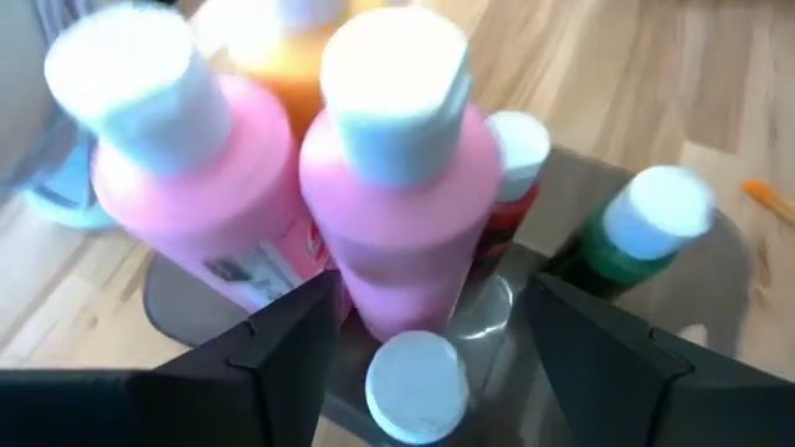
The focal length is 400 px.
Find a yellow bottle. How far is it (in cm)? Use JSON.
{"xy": [282, 31], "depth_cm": 10.7}
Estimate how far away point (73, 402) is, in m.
0.035
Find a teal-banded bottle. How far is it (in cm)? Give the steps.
Pixel: (625, 243)
Opposite edges: (605, 204), (662, 269)
Size in the image = sqrt((662 - 605)^2 + (269 - 204)^2) = 86 px
Physical size ≈ 3.2 cm
Depth = focal length * physical size / size in the image = 400 * 3.2 / 86 = 14.9 cm
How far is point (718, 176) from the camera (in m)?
0.253
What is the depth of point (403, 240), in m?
0.086
